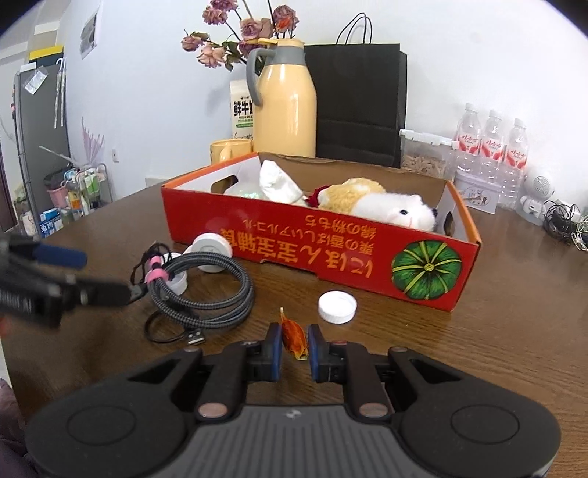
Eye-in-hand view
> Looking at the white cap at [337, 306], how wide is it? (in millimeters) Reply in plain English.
The width across the white cap at [337, 306] works out to 31 millimeters.
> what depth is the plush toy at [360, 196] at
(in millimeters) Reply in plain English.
Seen from the camera, the plush toy at [360, 196] lies at a depth of 253 millimeters.
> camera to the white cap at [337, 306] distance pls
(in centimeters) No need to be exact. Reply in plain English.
The white cap at [337, 306] has a depth from the camera of 21 centimeters.
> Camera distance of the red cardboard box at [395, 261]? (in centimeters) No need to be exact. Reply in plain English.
The camera is separated from the red cardboard box at [395, 261] by 21 centimeters.
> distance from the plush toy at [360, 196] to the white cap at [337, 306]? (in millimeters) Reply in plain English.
As the crow flies, the plush toy at [360, 196] to the white cap at [337, 306] is 110 millimeters.
